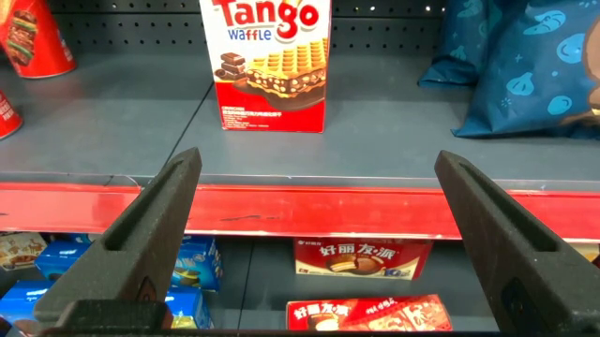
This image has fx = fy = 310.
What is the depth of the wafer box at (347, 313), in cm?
50.3
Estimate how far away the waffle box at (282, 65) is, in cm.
28.8
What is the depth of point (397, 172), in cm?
25.9
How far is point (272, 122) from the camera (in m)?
0.306
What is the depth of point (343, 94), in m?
0.380
